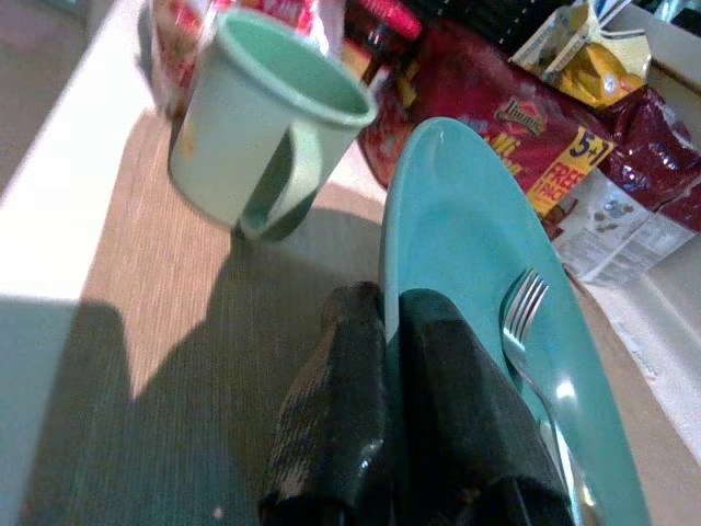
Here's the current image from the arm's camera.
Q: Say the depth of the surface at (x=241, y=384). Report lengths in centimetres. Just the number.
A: 16.1
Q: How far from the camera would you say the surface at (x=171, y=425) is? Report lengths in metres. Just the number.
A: 0.139
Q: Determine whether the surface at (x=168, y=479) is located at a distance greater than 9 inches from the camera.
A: no
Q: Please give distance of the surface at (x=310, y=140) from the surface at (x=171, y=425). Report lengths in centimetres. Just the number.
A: 11.4
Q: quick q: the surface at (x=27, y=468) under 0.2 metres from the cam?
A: yes
